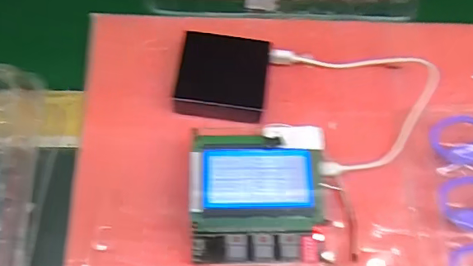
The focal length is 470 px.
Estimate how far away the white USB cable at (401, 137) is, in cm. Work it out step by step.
Opposite edges: (269, 62), (433, 63)
Real size ≈ 13.0 cm
Size in the image = sqrt((433 - 269)^2 + (63 - 62)^2) = 164 px
Distance from the camera = focal length * real size / size in the image = 470 * 13.0 / 164 = 37.3 cm
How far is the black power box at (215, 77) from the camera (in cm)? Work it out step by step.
Opposite edges: (177, 71), (265, 84)
Real size ≈ 7.2 cm
Size in the image = sqrt((265 - 177)^2 + (84 - 71)^2) = 89 px
Distance from the camera = focal length * real size / size in the image = 470 * 7.2 / 89 = 38.0 cm
